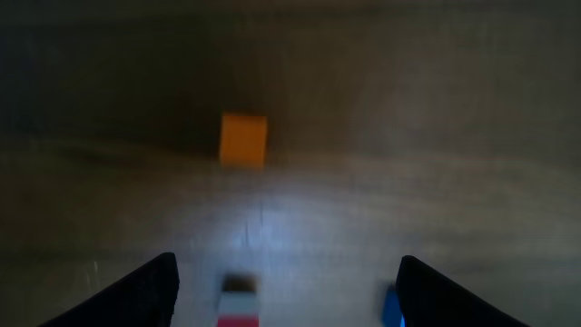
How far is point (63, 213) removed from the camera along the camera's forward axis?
19.1 centimetres

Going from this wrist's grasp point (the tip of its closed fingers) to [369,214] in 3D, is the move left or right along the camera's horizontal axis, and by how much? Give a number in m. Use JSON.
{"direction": "right", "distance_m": 0.061}

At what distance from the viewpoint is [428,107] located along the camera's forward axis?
0.686 ft

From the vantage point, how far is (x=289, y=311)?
0.214m

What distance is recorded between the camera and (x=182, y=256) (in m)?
0.202

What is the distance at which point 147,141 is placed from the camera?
19.2 centimetres

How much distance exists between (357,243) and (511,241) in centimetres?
12.5

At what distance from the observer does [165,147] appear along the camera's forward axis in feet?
0.634

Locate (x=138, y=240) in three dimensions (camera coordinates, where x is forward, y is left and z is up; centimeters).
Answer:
(19.8, 9.9, -5.1)

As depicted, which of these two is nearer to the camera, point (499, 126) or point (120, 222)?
point (120, 222)

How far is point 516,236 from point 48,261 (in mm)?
340

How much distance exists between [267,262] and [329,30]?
16.6cm

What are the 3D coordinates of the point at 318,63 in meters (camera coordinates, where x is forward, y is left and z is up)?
(0.197, -0.022, 0.068)

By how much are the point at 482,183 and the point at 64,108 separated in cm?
29.4

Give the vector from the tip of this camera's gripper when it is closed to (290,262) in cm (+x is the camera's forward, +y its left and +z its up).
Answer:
(11.3, -0.3, -3.5)

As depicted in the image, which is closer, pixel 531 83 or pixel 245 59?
pixel 245 59

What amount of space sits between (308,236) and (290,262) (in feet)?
0.073

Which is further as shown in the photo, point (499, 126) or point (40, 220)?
point (499, 126)

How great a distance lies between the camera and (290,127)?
0.656ft

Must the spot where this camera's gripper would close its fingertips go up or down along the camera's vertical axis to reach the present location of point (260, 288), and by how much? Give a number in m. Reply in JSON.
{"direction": "down", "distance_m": 0.053}

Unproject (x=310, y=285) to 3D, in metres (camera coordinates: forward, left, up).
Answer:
(0.214, -0.018, -0.088)

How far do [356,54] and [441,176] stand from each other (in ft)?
0.355

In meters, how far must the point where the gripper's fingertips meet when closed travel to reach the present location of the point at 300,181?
0.111

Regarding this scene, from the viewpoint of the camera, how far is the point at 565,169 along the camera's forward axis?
0.739ft

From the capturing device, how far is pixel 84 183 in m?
0.191
